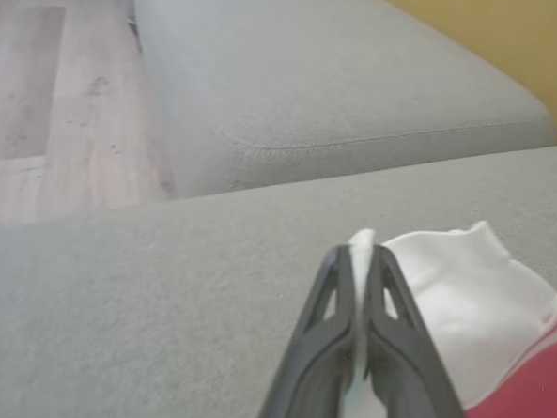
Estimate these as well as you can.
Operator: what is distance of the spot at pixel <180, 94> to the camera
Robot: Approximately 711 millimetres
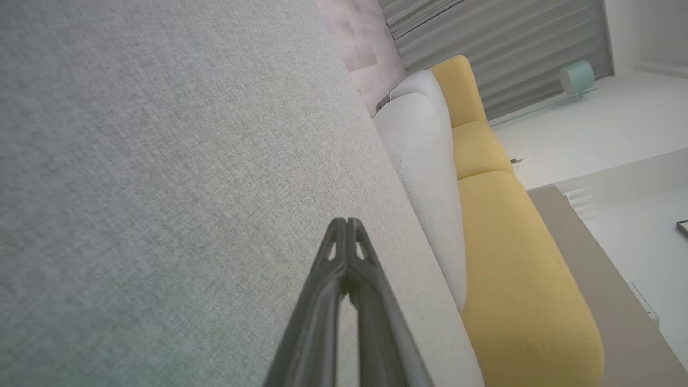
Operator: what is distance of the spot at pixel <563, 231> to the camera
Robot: Approximately 1327 millimetres
